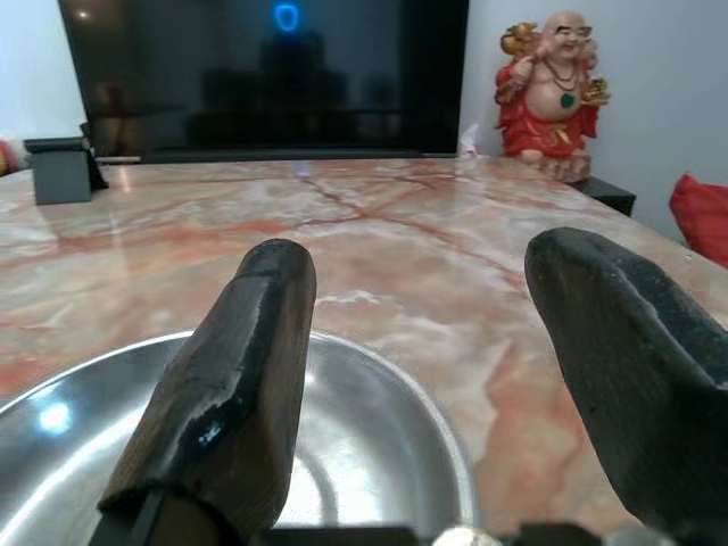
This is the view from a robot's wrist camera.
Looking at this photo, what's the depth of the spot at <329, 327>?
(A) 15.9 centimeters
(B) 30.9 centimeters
B

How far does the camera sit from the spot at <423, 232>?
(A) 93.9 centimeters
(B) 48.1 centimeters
B

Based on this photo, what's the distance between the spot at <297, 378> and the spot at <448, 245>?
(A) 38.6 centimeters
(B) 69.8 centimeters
A

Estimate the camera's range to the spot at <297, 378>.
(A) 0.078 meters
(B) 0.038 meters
A

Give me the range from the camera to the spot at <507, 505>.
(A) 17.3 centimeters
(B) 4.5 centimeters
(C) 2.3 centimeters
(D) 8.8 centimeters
A

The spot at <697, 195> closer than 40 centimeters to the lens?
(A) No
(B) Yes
A

